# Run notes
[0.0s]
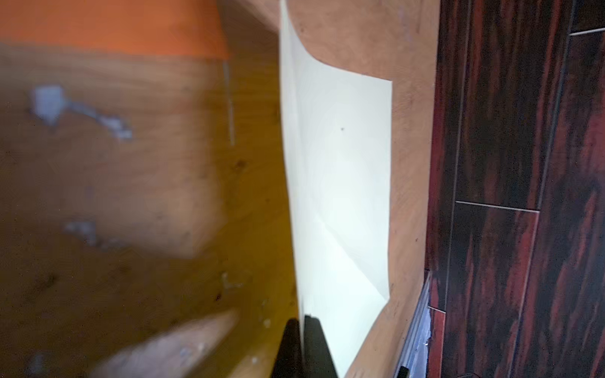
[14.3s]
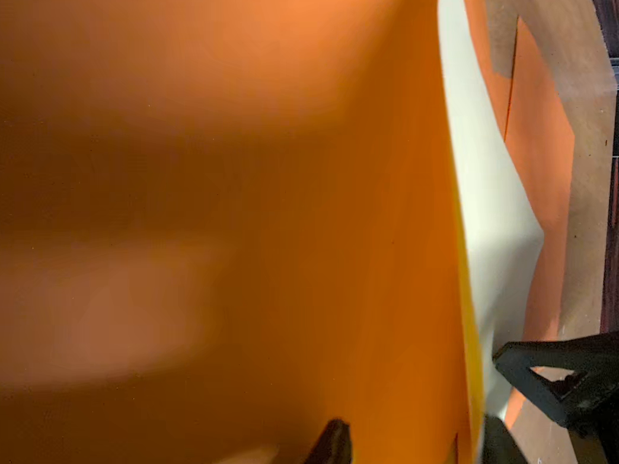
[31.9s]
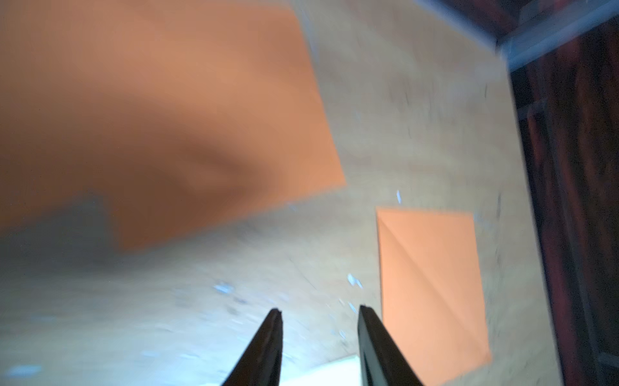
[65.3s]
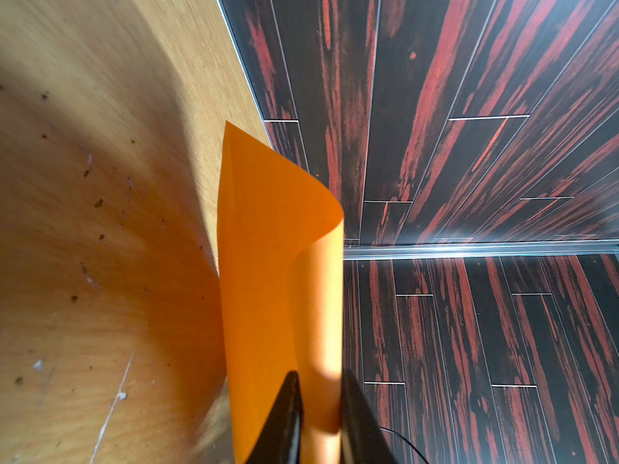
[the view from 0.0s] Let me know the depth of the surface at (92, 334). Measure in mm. 53 mm.
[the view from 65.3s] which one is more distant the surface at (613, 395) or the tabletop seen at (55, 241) The surface at (613, 395).
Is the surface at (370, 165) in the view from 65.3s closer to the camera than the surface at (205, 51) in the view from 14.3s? No.
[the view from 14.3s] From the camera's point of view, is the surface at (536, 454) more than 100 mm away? Yes.
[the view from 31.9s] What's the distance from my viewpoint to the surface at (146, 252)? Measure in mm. 150 mm.
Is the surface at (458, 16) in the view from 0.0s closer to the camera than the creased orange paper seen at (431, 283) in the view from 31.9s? No.
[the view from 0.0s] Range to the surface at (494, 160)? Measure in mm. 411 mm.
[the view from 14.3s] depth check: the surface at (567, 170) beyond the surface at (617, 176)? No.
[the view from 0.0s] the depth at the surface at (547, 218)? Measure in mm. 394 mm.
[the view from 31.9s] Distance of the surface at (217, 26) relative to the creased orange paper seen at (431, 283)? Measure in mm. 350 mm.
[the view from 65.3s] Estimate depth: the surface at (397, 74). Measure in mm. 323 mm.
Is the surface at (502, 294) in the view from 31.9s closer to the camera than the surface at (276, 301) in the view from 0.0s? No.
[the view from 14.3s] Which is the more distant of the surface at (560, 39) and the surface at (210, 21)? The surface at (560, 39).
